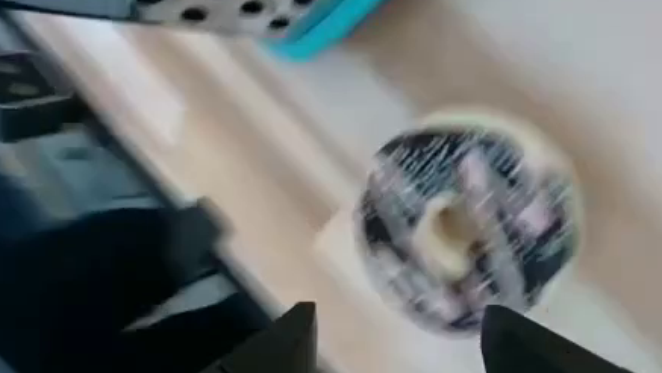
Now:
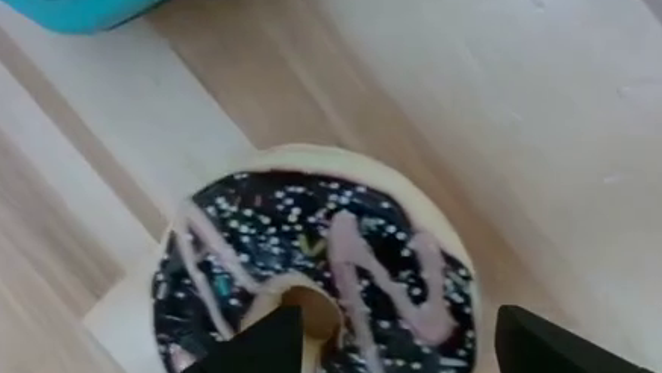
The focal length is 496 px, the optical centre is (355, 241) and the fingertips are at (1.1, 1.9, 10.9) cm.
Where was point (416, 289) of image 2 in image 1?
[524, 196]
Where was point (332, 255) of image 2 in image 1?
[468, 179]
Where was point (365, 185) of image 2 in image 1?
[490, 127]
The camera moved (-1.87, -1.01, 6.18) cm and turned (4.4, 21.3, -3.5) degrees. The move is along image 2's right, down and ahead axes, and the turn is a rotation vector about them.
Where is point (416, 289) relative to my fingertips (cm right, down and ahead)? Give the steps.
In image 1: (524, 196)
Lens distortion: small
Without the rotation = (524, 196) rotated by (-4.4, -21.3, 3.5) degrees = (334, 240)
Parallax in x = 334 − 416 = -82 px
Pixels from centre = 334 − 355 = -21 px
Depth = (focal length × move right − pixels from centre × move ahead) ÷ parallax = (496 × (-1.87) − (-21) × 6.18) ÷ (-82) = (-927.52 − (-129.78)) ÷ (-82) = -797.74 ÷ (-82) = 9.7 cm
Right of the camera = (x − centre x) × depth ÷ focal length = (416 − 355) × 9.7 ÷ 496 = 1.2 cm
Down from the camera = (y − centre y) × depth ÷ focal length = (289 − 241) × 9.7 ÷ 496 = 0.9 cm
Offset = (right, down, depth) − fingertips = (1.2, 0.9, 9.7) − (1.1, 1.9, 10.9) = (0.1, -1.0, -1.2) cm
Would closing now pinch that exact spot? maybe
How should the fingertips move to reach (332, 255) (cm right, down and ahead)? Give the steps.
In image 1: (468, 179)
Lens distortion: small
Without the rotation = (468, 179) rotated by (-4.4, -21.3, 3.5) degrees = (283, 220)
Parallax in x = 283 − 332 = -49 px
Pixels from centre = 283 − 355 = -72 px
Depth = (focal length × move right − pixels from centre × move ahead) ÷ parallax = (496 × (-1.87) − (-72) × 6.18) ÷ (-49) = (-927.52 − (-444.96)) ÷ (-49) = -482.56 ÷ (-49) = 9.8 cm
Right of the camera = (x − centre x) × depth ÷ focal length = (332 − 355) × 9.8 ÷ 496 = -0.5 cm
Down from the camera = (y − centre y) × depth ÷ focal length = (255 − 241) × 9.8 ÷ 496 = 0.3 cm
Offset = (right, down, depth) − fingertips = (-0.5, 0.3, 9.8) − (1.1, 1.9, 10.9) = (-1.6, -1.6, -1.1) cm
Would closing now pinch that exact spot? no
